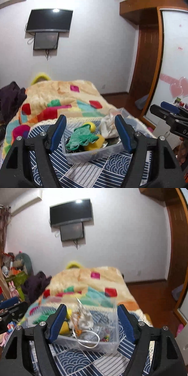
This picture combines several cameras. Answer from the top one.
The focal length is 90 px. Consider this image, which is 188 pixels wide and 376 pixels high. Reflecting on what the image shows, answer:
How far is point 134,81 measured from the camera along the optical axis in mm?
2147

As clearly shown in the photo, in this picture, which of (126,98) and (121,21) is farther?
(126,98)

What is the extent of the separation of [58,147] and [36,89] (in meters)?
0.603

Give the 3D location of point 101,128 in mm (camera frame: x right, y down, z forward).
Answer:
(24, 110, 265)

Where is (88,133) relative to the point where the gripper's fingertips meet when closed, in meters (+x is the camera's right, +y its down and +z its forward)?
(-0.008, 0.066, 0.079)

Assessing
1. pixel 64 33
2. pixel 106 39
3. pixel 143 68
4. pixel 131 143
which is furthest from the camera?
pixel 143 68

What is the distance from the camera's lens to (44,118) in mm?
411

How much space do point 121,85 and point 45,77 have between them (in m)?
1.816

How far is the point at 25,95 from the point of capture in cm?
54.1

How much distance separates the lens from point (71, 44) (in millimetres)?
1295

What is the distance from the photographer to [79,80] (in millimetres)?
933

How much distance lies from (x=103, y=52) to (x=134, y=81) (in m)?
1.113

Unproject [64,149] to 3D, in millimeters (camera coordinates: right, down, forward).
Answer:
(-64, 123, 163)

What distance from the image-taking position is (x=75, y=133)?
20.5 centimetres

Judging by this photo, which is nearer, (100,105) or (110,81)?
(100,105)

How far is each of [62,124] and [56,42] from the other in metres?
1.411

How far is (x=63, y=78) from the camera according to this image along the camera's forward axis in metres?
1.490

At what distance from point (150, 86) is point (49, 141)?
2140 millimetres

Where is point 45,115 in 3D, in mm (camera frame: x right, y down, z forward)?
(-263, 116, 416)

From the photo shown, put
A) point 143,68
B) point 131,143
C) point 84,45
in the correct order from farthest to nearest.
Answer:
point 143,68, point 84,45, point 131,143

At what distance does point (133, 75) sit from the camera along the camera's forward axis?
7.086 ft

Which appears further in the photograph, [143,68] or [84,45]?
[143,68]

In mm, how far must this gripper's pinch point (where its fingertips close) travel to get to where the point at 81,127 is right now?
137

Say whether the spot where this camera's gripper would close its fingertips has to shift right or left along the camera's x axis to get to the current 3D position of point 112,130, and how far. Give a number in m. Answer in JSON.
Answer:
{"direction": "right", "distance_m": 0.059}

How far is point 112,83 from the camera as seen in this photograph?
2.070m

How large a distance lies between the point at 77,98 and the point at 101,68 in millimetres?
1290

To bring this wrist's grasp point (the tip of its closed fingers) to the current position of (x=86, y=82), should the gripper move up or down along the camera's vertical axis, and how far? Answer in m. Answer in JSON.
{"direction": "up", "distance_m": 0.151}
